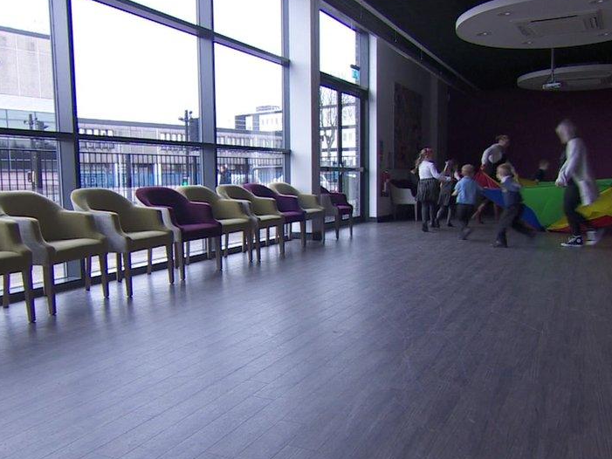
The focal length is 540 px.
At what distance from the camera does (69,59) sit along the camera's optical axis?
5.04 metres

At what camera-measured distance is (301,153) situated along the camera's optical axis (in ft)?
27.3

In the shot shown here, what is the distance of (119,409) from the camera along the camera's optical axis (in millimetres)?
2441

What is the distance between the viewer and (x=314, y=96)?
8265 mm

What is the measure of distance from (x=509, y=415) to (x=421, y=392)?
42 centimetres

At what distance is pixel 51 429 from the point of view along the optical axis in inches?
89.3

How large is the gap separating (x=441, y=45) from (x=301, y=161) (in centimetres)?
358

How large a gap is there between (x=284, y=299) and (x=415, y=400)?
6.95ft

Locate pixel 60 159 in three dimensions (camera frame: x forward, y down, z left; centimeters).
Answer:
(514, -64, 221)

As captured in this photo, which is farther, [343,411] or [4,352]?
[4,352]

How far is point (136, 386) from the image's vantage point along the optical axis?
2.71 meters

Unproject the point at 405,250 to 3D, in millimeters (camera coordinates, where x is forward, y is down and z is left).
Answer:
(6947, 276, -1288)

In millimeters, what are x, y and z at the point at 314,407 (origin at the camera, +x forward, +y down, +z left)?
(2385, 774, -41)

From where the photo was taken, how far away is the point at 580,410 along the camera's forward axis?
2.24m

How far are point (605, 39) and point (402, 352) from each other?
713 centimetres

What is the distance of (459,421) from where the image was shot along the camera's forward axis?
2181mm

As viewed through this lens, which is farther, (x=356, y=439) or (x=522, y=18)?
(x=522, y=18)

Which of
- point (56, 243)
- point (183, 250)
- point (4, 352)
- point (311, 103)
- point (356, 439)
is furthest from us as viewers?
point (311, 103)

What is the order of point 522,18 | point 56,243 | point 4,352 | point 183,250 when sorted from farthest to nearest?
point 522,18 > point 183,250 > point 56,243 > point 4,352

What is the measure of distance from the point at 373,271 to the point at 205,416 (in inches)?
133

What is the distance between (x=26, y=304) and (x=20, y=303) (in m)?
0.75

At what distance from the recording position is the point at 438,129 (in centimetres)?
1423

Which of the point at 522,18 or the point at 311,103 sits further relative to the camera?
the point at 311,103
